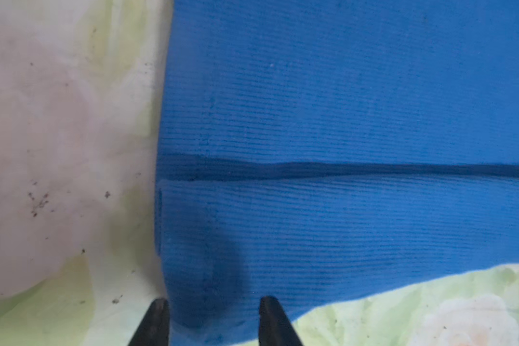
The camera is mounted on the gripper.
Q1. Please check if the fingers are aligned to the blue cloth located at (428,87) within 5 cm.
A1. No

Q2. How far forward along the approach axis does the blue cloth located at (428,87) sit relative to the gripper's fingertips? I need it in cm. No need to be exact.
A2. About 6 cm

